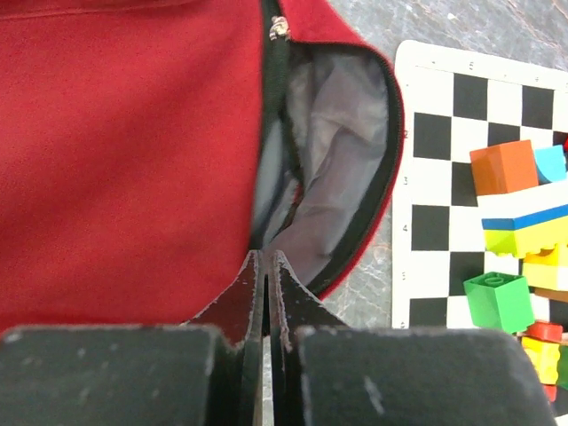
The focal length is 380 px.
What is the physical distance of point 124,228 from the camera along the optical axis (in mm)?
187

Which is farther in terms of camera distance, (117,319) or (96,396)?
(117,319)

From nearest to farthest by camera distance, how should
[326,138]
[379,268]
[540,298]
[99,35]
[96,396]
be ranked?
[96,396], [99,35], [326,138], [379,268], [540,298]

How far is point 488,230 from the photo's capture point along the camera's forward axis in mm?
322

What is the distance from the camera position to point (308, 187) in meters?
0.21

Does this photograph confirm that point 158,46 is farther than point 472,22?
No

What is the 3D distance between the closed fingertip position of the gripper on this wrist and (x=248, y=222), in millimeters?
72

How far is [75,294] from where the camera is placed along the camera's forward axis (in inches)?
7.07

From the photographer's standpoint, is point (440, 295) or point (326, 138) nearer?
point (326, 138)

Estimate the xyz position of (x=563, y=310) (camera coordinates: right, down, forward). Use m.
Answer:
(0.255, 0.089, 0.356)

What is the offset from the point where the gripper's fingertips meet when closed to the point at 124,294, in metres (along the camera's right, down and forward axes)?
(-0.074, 0.024, 0.041)

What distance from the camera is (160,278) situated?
0.20 m

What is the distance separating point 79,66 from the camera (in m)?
0.17

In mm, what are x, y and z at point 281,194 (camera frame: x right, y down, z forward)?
(-1, -11, 225)

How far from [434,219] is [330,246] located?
5.99 inches

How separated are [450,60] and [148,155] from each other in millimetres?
262

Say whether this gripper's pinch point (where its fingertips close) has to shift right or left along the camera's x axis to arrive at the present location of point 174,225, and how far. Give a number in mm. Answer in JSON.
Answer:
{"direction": "left", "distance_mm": 51}

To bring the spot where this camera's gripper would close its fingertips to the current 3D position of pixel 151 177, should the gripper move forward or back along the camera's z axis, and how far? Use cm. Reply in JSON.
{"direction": "forward", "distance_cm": 4.2}

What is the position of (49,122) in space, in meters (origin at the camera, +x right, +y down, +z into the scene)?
(-0.104, -0.040, 0.166)

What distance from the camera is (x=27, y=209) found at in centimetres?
16.4

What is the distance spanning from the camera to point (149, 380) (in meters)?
0.03

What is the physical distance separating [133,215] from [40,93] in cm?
6.7

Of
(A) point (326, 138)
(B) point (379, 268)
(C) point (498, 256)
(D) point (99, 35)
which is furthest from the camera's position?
(C) point (498, 256)

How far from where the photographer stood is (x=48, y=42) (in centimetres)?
16.8

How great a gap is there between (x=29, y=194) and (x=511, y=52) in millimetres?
385

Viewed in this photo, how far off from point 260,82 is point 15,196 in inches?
5.30

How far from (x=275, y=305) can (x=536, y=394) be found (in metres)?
0.06
